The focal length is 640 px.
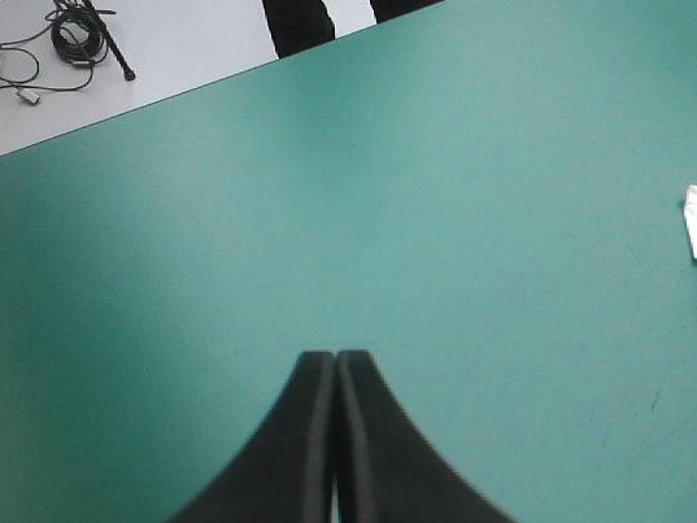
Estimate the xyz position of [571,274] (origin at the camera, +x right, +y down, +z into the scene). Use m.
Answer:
(0.200, 0.011, 0.584)

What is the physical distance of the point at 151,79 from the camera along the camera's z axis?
1.861 metres

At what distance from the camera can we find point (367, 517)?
0.069 meters

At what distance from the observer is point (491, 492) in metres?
0.486

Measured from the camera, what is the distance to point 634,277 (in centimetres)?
58.1

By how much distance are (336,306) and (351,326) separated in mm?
23

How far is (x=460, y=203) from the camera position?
0.627 m

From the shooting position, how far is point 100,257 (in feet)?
1.961

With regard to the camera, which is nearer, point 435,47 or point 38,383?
point 38,383

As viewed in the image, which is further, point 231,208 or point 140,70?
point 140,70

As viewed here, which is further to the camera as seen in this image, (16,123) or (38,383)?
(16,123)

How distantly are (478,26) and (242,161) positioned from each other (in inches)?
13.32

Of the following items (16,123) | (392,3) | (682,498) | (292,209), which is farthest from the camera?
(16,123)

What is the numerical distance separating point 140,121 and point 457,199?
0.350 metres

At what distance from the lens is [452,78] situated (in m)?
0.718

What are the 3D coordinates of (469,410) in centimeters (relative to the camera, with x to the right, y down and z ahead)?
(9.5, 11.8, 51.8)

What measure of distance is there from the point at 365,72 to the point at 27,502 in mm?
530

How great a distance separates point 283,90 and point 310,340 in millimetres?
308

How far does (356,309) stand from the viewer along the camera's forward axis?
1.861 ft

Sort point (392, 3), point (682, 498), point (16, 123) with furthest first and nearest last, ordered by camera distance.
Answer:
point (16, 123) > point (392, 3) > point (682, 498)

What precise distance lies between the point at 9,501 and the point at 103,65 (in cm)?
167.1

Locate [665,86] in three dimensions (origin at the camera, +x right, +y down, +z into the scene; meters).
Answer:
(0.346, -0.193, 0.708)

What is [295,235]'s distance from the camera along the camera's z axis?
23.97 inches
